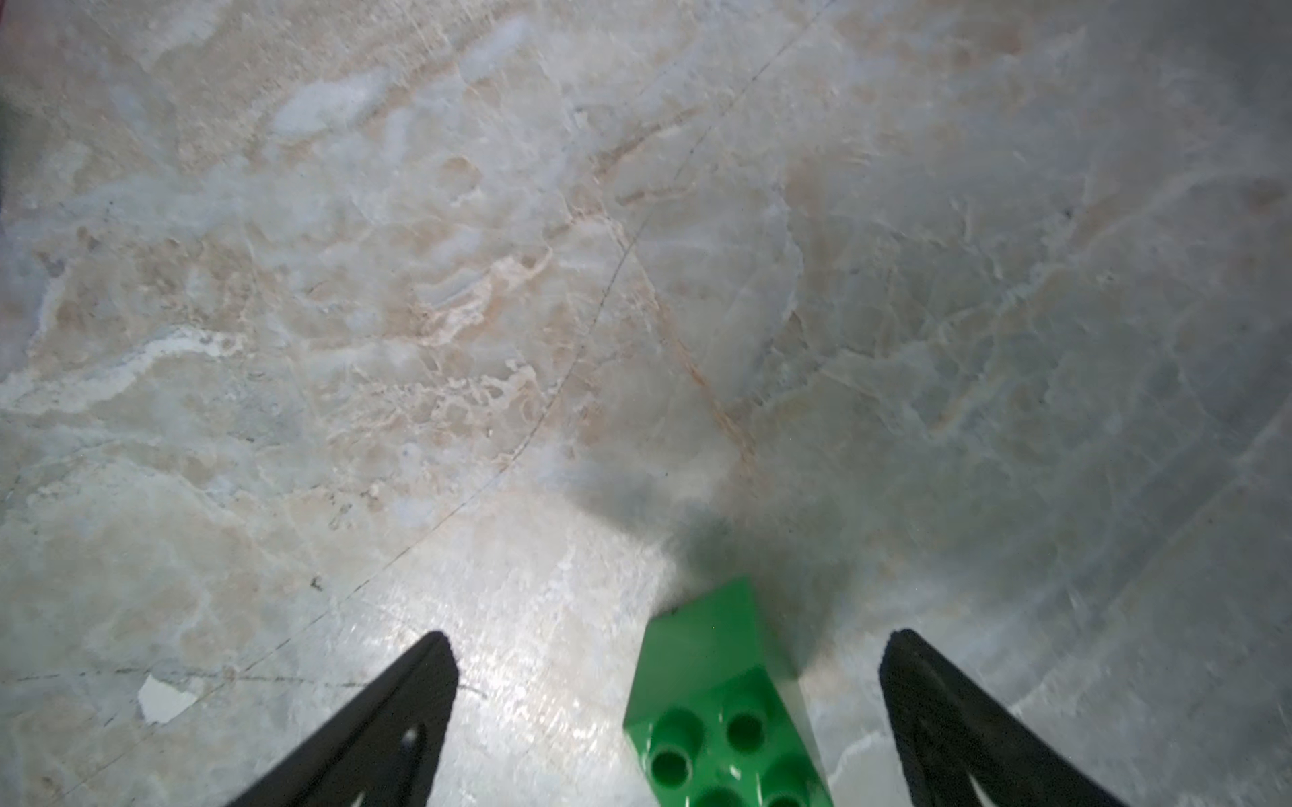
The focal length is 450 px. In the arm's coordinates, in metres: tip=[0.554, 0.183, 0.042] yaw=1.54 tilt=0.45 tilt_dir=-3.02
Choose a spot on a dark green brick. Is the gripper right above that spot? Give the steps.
Dark green brick: at (714, 671)
Going straight down, the gripper lands at: (669, 586)
Error right in the picture ≈ 0.011 m
Error up in the picture ≈ -0.003 m
Picture right, in the arm's axes = (cos(yaw), sin(yaw)) = (cos(1.54), sin(1.54)) = (0.031, 1.000)
Picture up, in the arm's axes = (-sin(yaw), cos(yaw)) = (-1.000, 0.031)
Move = error right × picture right + error up × picture up = 0.011 × (0.031, 1.000) + (-0.003) × (-1.000, 0.031) = (0.003, 0.011) m
New position = tip + move = (0.554, 0.183) + (0.003, 0.011) = (0.557, 0.194) m
Distance to move = √(0.003² + 0.011²) = 0.011 m
Lined up (within 0.02 m)? 0.011 < 0.02, so yes
